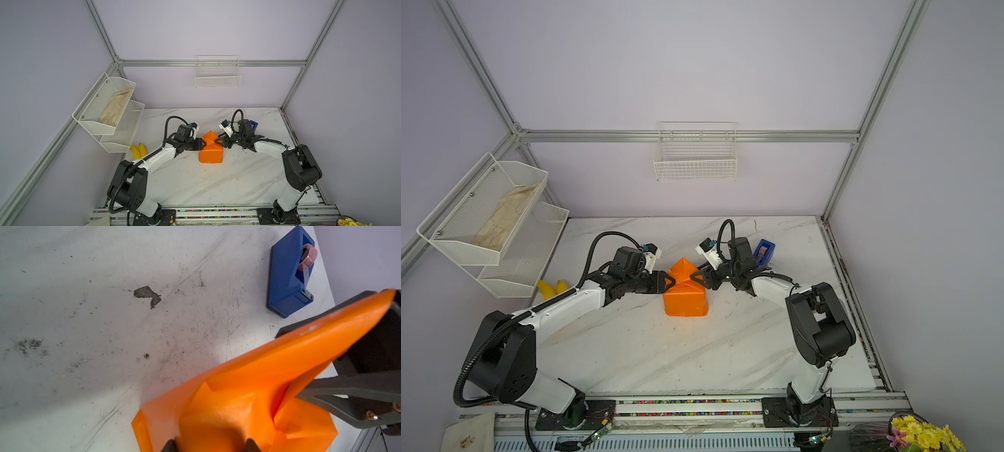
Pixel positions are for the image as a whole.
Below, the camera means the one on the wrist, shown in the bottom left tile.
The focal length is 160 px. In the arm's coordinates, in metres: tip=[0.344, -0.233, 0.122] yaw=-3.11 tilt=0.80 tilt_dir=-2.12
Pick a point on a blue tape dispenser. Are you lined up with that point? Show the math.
Blue tape dispenser: at (289, 273)
Going straight down, the gripper lands at: (209, 450)
Offset right in the picture ≈ 0.214 m
Offset up in the picture ≈ 0.231 m
Picture right, in the arm's axes = (cos(yaw), sin(yaw)) = (cos(-3.11), sin(-3.11)) = (-1.000, -0.032)
Picture up, in the arm's axes = (-sin(yaw), cos(yaw)) = (0.032, -1.000)
Move = offset right * picture right + offset up * picture up = 0.214 * (-1.000, -0.032) + 0.231 * (0.032, -1.000) = (-0.207, -0.238) m
New position = tip + move = (0.344, -0.233) + (-0.207, -0.238) = (0.137, -0.471) m
Distance to move = sqrt((-0.207)^2 + (-0.238)^2) = 0.315 m
Lined up (within 0.02 m)? 0.315 >= 0.02, so no
